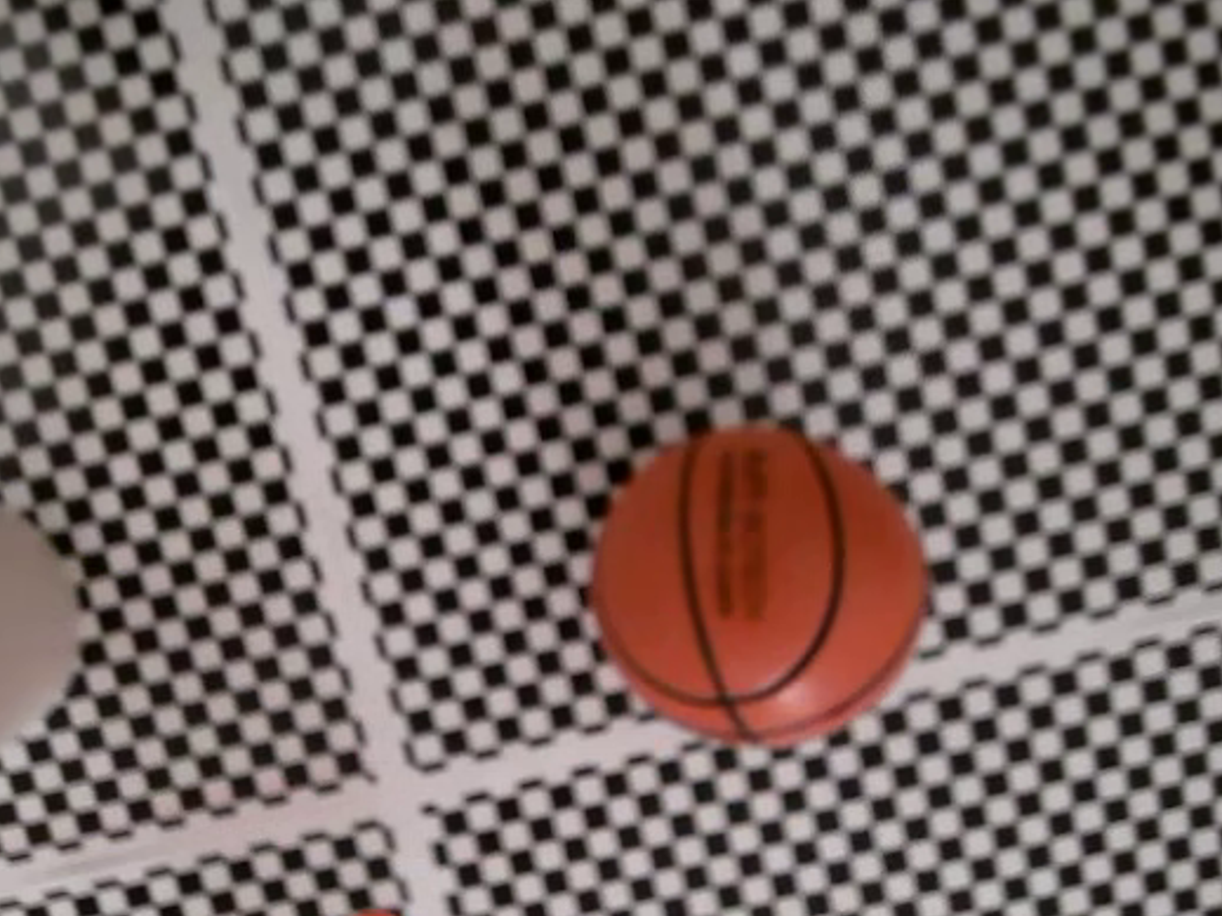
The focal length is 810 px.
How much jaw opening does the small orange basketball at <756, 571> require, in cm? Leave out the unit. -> 5.6
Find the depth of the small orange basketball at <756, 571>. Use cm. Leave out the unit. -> 13.9
